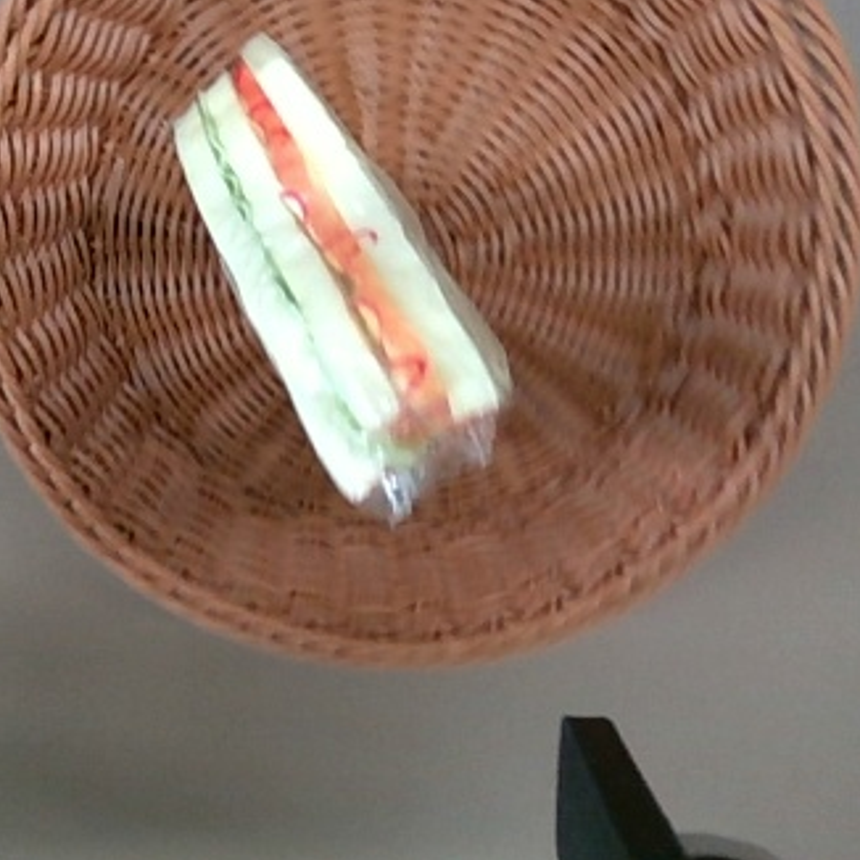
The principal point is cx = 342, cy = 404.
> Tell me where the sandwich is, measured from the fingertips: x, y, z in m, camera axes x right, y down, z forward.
(0.010, -0.089, 0.120)
